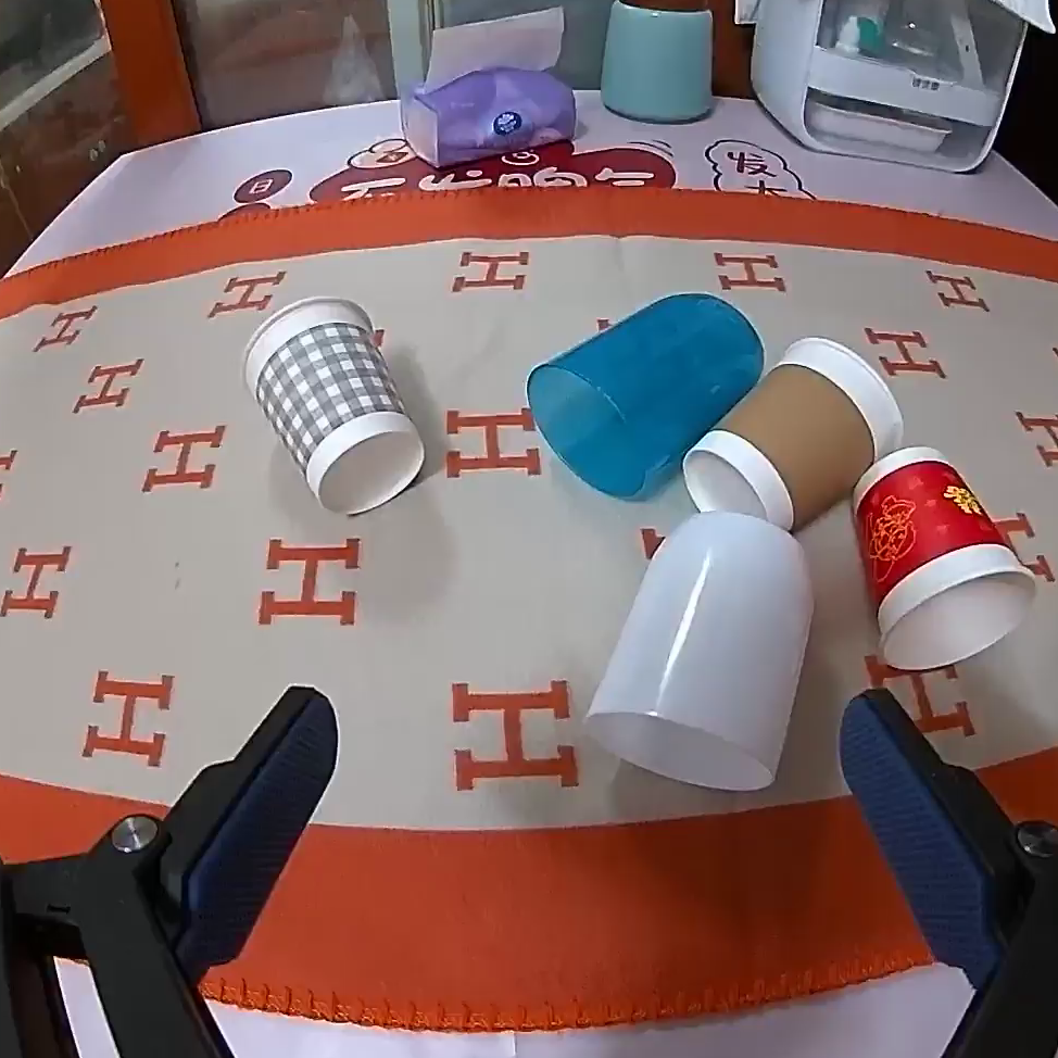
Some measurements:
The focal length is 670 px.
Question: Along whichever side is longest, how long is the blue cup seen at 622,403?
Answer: 4.4 in

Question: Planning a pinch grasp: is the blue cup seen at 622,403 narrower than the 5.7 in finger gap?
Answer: Yes

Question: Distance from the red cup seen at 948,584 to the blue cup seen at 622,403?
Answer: 5.7 in

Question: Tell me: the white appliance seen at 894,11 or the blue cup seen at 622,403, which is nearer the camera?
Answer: The blue cup

